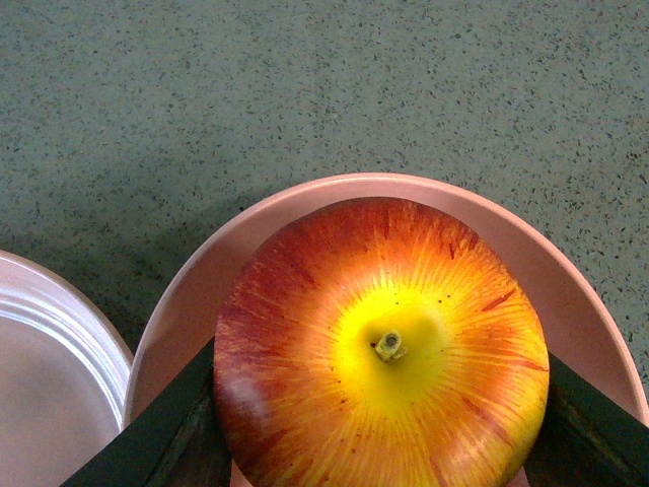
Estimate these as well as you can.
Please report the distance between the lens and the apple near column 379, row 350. About 7.2 centimetres
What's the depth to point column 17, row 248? About 17.2 centimetres
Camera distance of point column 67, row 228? About 17.6 centimetres
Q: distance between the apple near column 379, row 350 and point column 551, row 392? About 3.3 centimetres
